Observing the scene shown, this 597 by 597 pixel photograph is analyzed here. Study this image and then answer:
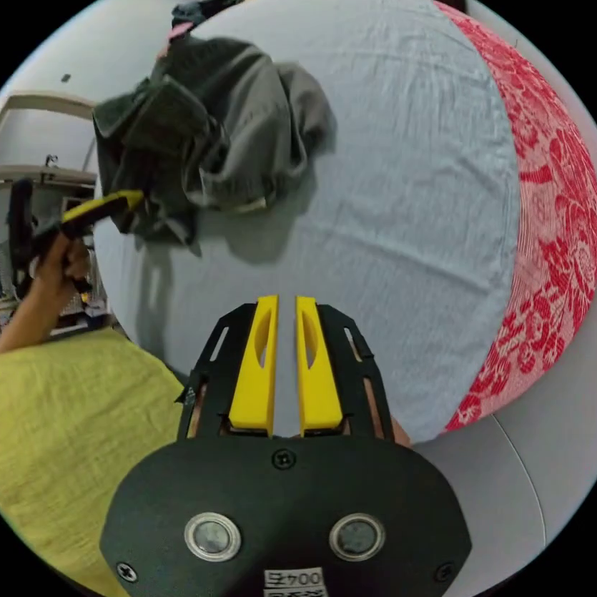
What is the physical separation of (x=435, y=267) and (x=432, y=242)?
0.135 ft

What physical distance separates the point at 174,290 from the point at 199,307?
104mm

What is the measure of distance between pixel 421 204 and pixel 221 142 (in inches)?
13.53

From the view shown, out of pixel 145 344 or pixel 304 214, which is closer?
pixel 304 214

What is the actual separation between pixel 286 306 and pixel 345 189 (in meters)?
0.23

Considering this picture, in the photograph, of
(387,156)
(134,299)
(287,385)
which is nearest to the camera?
(387,156)

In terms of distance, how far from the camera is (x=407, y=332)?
0.30 meters

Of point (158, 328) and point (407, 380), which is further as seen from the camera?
point (158, 328)

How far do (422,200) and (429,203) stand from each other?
1.2 centimetres

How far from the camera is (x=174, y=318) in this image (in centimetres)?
47.6

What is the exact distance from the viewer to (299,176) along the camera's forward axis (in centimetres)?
32.4

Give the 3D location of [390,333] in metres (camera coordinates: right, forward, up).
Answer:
(0.156, 0.314, -0.057)

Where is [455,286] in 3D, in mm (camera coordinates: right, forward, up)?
(255, 270, 23)

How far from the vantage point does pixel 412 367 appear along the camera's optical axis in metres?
0.31

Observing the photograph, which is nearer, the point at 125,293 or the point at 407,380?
the point at 407,380

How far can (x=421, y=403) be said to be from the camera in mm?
306

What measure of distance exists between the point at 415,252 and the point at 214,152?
367 mm

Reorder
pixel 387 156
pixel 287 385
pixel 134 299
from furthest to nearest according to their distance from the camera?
pixel 134 299 → pixel 287 385 → pixel 387 156

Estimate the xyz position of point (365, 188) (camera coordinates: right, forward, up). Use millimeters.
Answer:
(113, 296, 183)

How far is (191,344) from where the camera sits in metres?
0.47

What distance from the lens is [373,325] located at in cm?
32.1

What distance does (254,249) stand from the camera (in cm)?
37.3

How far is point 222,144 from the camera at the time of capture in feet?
0.88
